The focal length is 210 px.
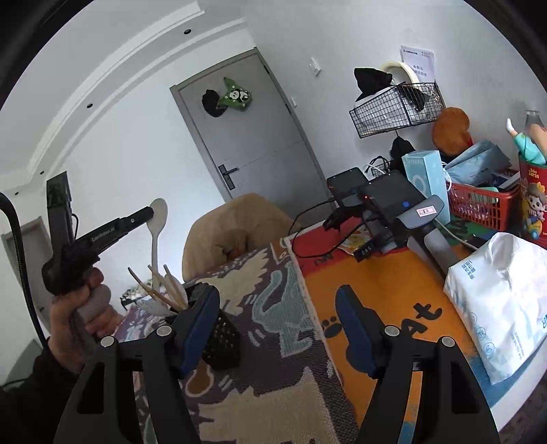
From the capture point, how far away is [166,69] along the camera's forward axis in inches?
52.03

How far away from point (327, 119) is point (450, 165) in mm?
942

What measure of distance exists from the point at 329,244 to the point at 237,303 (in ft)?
0.836

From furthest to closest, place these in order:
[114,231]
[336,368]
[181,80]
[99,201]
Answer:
[99,201] → [181,80] → [336,368] → [114,231]

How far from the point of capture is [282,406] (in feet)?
0.594

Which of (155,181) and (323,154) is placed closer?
(323,154)

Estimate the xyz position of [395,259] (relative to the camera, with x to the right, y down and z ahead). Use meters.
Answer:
(0.211, 0.043, 0.333)

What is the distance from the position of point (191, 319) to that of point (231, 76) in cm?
201.0

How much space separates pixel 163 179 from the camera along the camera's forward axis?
1683mm

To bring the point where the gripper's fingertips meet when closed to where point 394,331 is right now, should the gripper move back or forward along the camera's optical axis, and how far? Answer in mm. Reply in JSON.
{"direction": "back", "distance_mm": 59}

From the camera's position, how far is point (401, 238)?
261 mm

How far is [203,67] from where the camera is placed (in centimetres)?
137.2

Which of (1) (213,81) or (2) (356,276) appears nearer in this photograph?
(2) (356,276)

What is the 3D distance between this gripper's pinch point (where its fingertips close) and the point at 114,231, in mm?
189

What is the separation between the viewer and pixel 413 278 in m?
0.273

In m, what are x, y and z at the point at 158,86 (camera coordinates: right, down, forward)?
(-1.109, -1.401, 1.374)

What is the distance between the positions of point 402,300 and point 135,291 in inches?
90.94

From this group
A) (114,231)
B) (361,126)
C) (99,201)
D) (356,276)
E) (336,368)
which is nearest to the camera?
(114,231)

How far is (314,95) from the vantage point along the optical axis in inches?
40.50

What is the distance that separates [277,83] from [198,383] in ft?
6.550

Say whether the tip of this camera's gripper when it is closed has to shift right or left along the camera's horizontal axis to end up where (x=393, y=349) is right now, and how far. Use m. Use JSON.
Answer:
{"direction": "right", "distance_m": 0.042}

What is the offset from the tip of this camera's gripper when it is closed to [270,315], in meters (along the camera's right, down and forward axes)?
(-0.013, 0.103, 0.222)

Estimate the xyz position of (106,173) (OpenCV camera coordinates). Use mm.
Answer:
(-1746, -633, 1572)

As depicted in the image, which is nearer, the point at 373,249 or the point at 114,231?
the point at 114,231

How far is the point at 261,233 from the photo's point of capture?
0.757 metres

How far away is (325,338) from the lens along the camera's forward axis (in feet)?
0.849

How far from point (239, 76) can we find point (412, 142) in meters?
1.642
